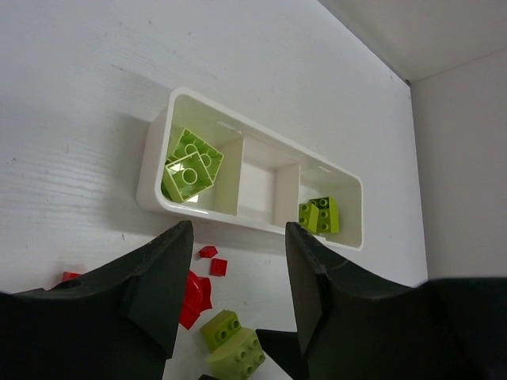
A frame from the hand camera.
From the camera's viewpoint, should the green brick @ (223, 328) be moved right or left to close the sideways gap to the lime yellow-green studded plastic brick @ (328, 223)?
Right
On a slide of this picture viewed from its printed side, which way from the green brick @ (223, 328) is the lime yellow-green studded plastic brick @ (328, 223), right or left?
Right
